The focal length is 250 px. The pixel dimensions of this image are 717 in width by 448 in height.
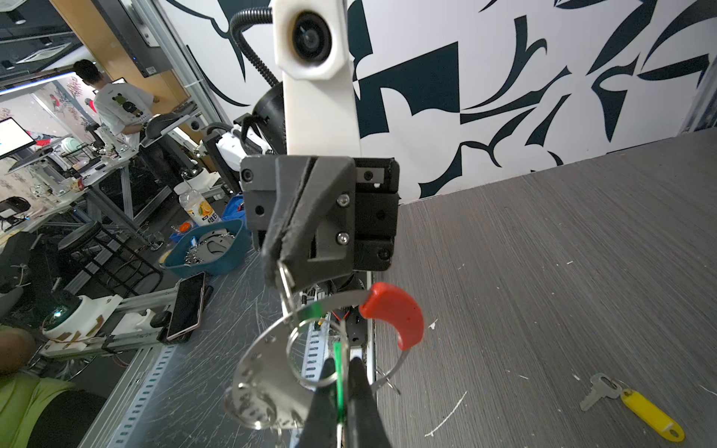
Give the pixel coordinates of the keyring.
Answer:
(263,364)

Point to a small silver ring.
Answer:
[285, 277]

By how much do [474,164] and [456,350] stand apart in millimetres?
465

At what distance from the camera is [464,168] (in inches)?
26.28

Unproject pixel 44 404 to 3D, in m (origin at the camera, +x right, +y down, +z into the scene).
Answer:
(-0.704, 0.395, 0.591)

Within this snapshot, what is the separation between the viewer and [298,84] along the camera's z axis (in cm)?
13.9

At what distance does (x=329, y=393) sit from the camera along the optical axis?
0.245ft

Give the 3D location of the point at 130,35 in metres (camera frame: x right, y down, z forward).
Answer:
(-0.420, -0.359, 0.500)

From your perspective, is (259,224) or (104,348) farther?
(104,348)

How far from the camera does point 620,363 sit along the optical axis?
1.021 ft

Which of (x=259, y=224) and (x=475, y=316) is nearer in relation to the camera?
(x=259, y=224)

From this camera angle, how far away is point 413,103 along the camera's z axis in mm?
577

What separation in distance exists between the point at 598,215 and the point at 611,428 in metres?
0.335

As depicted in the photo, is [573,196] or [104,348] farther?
[104,348]

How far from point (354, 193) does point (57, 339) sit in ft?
3.109

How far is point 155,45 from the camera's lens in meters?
0.559

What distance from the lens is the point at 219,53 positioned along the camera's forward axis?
0.538 m

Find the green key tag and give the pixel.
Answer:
[339,372]

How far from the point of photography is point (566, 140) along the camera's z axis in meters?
0.604

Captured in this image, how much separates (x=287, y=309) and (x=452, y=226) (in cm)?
53.6

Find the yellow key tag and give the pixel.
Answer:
[652, 414]
